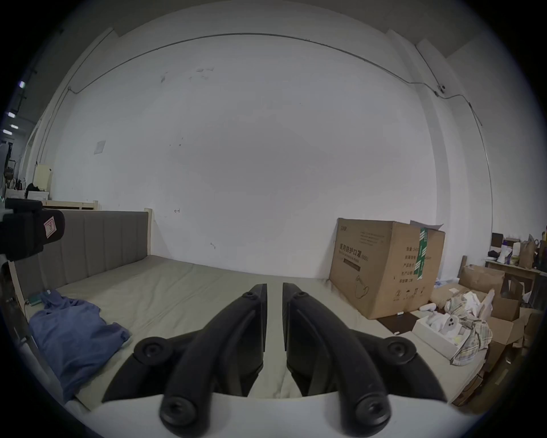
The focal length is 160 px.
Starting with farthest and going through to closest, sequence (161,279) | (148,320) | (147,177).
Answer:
(147,177) > (161,279) > (148,320)

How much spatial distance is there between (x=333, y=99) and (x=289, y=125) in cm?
57.1

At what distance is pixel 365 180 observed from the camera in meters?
1.227

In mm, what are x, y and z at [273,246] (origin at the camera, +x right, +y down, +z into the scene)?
(3, 202, 1184)

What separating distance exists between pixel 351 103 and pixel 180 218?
73.88 inches

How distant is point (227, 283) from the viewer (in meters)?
0.897

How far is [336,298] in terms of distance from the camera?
33.46 inches

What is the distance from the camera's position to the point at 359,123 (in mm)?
1214

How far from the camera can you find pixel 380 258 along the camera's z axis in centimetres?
65.9

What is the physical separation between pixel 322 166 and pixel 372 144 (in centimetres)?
61.1

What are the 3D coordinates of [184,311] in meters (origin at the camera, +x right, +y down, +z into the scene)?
(-0.368, 0.381, 0.537)

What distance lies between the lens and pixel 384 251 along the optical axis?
0.633 metres

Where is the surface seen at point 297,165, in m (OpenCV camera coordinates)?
(0.182, -0.411, 1.185)

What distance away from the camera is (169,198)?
111.7 cm

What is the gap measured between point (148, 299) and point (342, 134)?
173.0 centimetres

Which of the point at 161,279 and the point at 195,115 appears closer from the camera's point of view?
the point at 161,279

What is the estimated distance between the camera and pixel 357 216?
122.8 centimetres

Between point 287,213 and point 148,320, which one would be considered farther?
point 287,213

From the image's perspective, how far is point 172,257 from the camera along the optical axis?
1.128m

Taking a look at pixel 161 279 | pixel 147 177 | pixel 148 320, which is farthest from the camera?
pixel 147 177

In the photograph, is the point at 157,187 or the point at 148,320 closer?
the point at 148,320

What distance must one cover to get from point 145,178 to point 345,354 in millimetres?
1602

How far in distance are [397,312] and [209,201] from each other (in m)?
1.417
